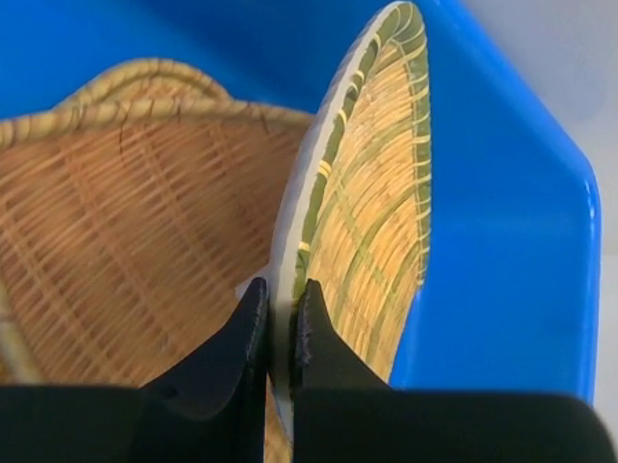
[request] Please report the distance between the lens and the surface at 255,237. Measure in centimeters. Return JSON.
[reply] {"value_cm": 30.3}
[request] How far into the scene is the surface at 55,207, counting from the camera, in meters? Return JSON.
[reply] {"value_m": 0.221}
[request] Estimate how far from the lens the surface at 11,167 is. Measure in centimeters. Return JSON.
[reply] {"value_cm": 20.4}
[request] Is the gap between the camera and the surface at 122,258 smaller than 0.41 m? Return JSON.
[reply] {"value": true}
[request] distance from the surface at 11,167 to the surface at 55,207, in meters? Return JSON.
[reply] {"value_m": 0.024}
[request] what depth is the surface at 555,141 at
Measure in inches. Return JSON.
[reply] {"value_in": 14.6}
